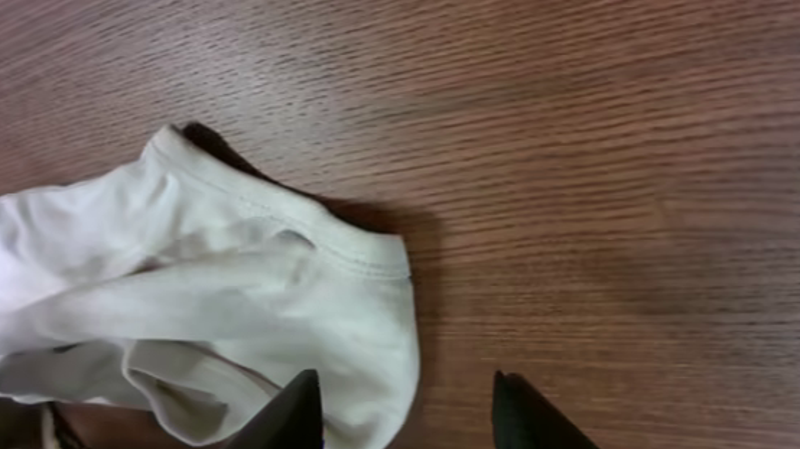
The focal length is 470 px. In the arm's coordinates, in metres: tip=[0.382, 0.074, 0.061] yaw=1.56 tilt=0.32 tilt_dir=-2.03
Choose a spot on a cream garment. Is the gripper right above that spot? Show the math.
Cream garment: pixel (171, 264)
Going straight down, the gripper lands at: (479, 264)
Gap right in the image ≈ -0.138 m
Gap up in the image ≈ -0.018 m
Image right, in the arm's axes = (cos(yaw), sin(yaw)) = (cos(1.56), sin(1.56)) = (0.011, 1.000)
Image up, in the arm's axes = (-sin(yaw), cos(yaw)) = (-1.000, 0.011)
Move = gap right * image right + gap up * image up = -0.138 * (0.011, 1.000) + (-0.018) * (-1.000, 0.011) = (0.016, -0.138) m
New position = tip + move = (0.382, 0.074) + (0.016, -0.138) = (0.398, -0.064) m
Length of the move = sqrt(0.016^2 + (-0.138)^2) = 0.139 m
Lined up (within 0.02 m)? 0.139 >= 0.02, so no
